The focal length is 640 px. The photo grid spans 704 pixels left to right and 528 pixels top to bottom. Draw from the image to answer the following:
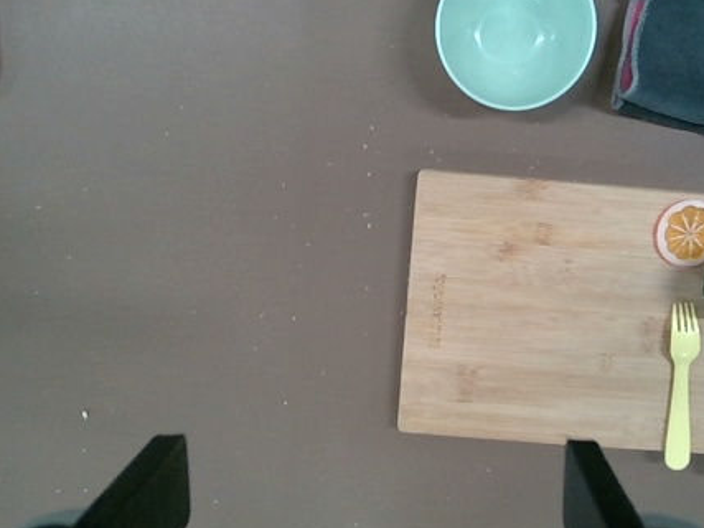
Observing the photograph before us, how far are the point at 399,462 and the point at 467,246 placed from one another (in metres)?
0.22

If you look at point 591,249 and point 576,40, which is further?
point 591,249

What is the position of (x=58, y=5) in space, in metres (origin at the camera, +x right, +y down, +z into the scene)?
(-0.242, -0.215, 0.543)

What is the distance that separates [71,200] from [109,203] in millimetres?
34

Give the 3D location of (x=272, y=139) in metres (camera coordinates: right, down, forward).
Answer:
(-0.066, -0.107, 0.550)

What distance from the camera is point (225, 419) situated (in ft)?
2.04

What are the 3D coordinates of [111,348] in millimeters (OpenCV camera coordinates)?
(-218, 76, 616)

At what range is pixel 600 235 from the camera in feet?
1.71

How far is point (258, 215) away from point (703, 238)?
0.38 meters

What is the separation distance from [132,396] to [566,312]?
1.328 ft

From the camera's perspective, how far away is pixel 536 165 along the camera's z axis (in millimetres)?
528

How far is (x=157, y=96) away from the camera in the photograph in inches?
21.76

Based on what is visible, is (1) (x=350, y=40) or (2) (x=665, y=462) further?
(2) (x=665, y=462)

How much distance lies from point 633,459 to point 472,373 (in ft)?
0.59

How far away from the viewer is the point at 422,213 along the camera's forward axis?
53.5 cm

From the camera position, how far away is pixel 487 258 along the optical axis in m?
0.54

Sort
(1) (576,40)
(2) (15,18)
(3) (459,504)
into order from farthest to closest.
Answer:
1. (3) (459,504)
2. (2) (15,18)
3. (1) (576,40)

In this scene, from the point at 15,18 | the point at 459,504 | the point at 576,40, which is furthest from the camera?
the point at 459,504

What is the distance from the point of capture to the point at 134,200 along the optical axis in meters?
0.58

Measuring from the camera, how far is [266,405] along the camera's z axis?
613mm

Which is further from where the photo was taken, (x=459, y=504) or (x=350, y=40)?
(x=459, y=504)

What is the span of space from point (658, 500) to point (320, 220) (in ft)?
1.36

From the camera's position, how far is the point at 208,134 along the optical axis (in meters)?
0.56
